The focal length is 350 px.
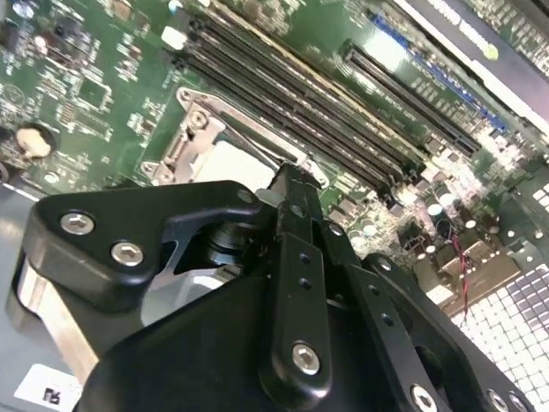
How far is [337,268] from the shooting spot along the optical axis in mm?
102

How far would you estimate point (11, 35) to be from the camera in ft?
0.59

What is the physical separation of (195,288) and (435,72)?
0.21 m

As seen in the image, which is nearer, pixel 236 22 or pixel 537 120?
pixel 537 120

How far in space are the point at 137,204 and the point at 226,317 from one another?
0.04 m

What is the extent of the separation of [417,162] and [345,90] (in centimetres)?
6.1

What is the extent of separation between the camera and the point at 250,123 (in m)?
0.20

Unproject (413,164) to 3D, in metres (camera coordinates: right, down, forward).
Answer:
(0.080, -0.024, 0.202)

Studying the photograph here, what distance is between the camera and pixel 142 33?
175 millimetres

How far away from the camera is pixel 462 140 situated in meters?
0.18

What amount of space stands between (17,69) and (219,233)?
17.5cm

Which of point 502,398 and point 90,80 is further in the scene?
point 90,80

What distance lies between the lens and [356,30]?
16.8 cm

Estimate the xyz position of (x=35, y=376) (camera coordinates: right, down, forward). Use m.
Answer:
(-0.118, 0.084, 0.170)

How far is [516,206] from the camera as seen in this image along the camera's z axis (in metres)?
0.21

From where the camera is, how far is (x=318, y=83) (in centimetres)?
18.1

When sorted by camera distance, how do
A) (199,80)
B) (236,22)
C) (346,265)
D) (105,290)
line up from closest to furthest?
(105,290), (346,265), (236,22), (199,80)

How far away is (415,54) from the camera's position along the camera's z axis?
0.17 metres

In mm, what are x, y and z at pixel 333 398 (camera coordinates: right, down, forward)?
(11, 36, 64)

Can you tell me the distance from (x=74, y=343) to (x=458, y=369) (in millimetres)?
86

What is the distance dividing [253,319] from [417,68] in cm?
15.7

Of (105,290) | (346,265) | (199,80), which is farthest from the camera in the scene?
(199,80)
